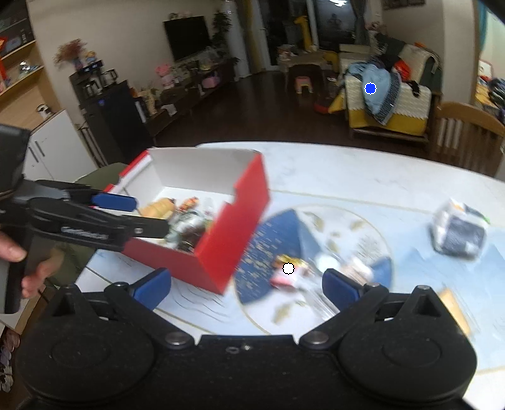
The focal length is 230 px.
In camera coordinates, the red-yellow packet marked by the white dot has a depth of 12.2 inches.
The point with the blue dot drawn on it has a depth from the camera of 52.6 inches.
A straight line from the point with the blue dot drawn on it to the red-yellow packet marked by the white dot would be 64.4 inches long.
